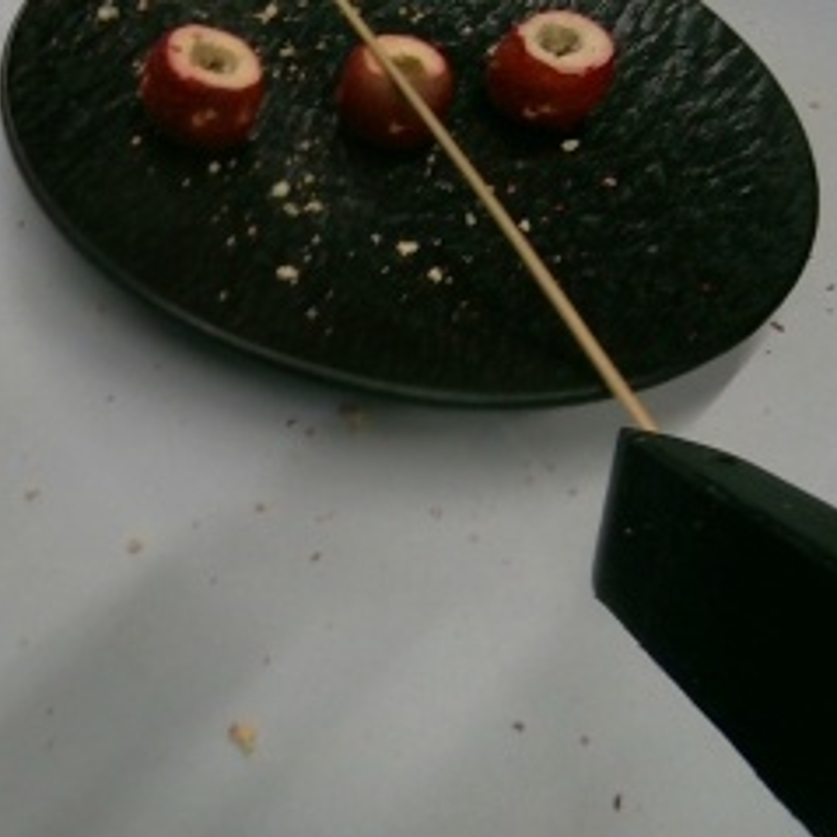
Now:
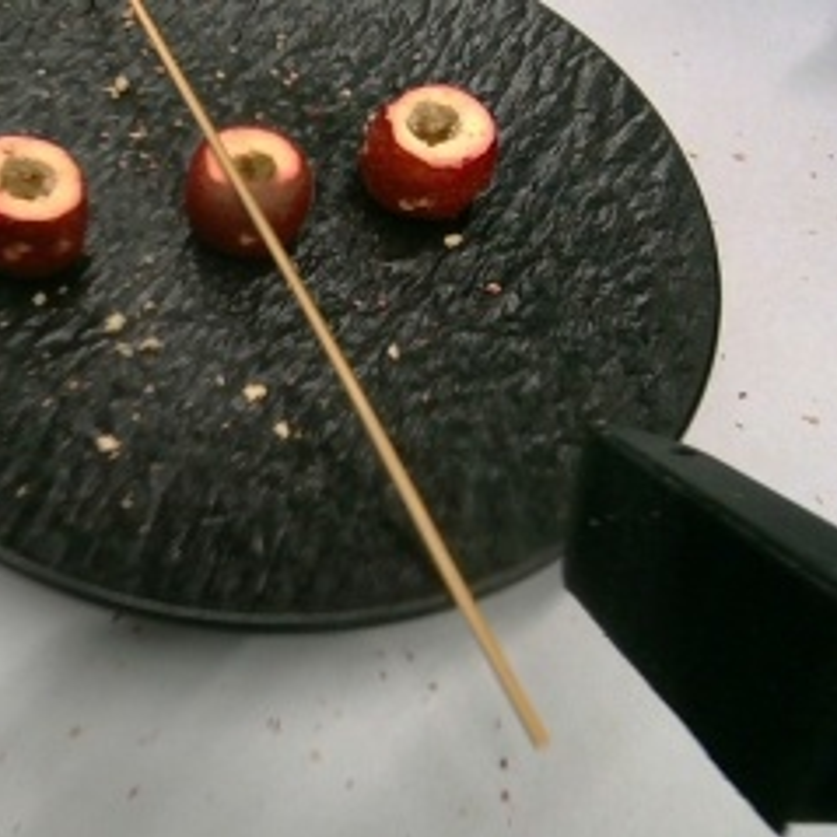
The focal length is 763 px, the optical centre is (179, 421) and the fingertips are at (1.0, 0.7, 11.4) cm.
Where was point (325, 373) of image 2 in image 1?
[469, 238]
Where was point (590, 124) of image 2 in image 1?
[689, 57]
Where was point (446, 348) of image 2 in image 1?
[571, 225]
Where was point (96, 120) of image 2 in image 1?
[251, 37]
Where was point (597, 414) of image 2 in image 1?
[713, 272]
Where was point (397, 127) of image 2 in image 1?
[527, 41]
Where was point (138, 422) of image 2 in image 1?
[309, 261]
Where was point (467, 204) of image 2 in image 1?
[582, 117]
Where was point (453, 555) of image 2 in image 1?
[611, 360]
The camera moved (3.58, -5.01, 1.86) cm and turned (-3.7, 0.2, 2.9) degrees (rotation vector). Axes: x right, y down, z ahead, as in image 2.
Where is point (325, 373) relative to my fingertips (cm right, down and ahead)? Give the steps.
Match in image 1: (469, 238)
Lens distortion: small
Without the rotation = (469, 238) rotated by (3.7, -0.2, -2.9) degrees = (460, 171)
Disparity in y = 171 - 373 = -202 px
Pixels from centre = 171 - 421 = -250 px
Depth = (focal length * move down - pixels from centre * move ahead) / disparity = (763 * (-5.01) - (-250) * 1.86) / (-202) = (-3822.63 - (-465)) / (-202) = -3357.63 / (-202) = 16.6 cm
Right of the camera = (x - centre x) * depth / focal length = (325 - 179) * 16.6 / 763 = 3.2 cm
Down from the camera = (y - centre y) * depth / focal length = (373 - 421) * 16.6 / 763 = -1.0 cm
Offset = (right, down, depth) - fingertips = (3.2, -1.0, 16.6) - (1.0, 0.7, 11.4) = (2.2, -1.7, 5.2) cm
Between the fingers? no
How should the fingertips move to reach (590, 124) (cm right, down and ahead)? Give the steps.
Match in image 1: (689, 57)
Lens distortion: small
Without the rotation = (689, 57) rotated by (3.7, -0.2, -2.9) degrees = (682, -31)
Disparity in y = -31 - 124 = -155 px
Pixels from centre = -31 - 421 = -452 px
Depth = (focal length * move down - pixels from centre * move ahead) / disparity = (763 * (-5.01) - (-452) * 1.86) / (-155) = (-3822.63 - (-840.72)) / (-155) = -2981.91 / (-155) = 19.2 cm
Right of the camera = (x - centre x) * depth / focal length = (590 - 179) * 19.2 / 763 = 10.3 cm
Down from the camera = (y - centre y) * depth / focal length = (124 - 421) * 19.2 / 763 = -7.5 cm
Offset = (right, down, depth) - fingertips = (10.3, -7.5, 19.2) - (1.0, 0.7, 11.4) = (9.3, -8.2, 7.8) cm
Between the fingers? no
